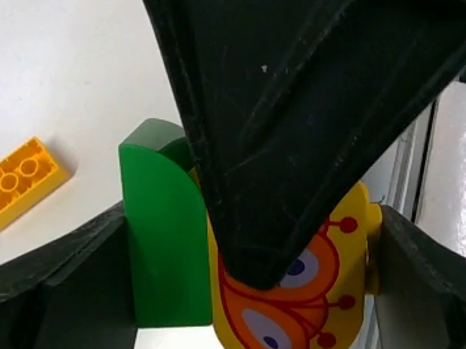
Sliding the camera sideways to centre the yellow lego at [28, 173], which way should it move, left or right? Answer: Left.
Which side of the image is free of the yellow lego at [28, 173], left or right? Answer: Right.
